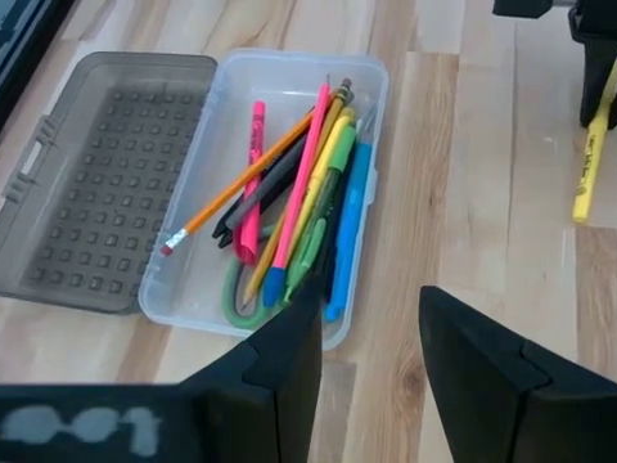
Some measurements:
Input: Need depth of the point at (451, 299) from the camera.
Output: 9.5 cm
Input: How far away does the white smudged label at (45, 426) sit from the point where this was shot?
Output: 3.7 cm
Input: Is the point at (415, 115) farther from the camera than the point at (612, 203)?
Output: yes
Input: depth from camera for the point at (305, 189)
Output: 29.1 cm
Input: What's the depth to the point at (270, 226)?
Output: 29.8 cm
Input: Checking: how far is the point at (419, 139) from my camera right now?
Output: 31.9 cm
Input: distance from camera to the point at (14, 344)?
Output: 31.3 cm
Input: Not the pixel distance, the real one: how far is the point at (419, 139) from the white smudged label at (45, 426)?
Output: 31.5 cm
